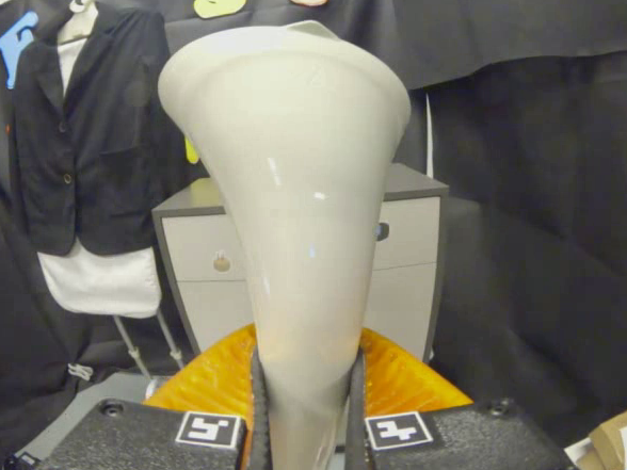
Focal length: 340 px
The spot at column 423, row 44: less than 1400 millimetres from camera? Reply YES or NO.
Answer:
YES
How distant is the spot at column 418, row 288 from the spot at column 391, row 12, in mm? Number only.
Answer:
1094
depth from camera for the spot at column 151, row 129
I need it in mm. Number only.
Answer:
609
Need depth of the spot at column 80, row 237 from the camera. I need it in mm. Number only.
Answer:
592
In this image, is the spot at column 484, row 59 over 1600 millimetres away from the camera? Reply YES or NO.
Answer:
NO
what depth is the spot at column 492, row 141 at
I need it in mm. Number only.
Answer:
850
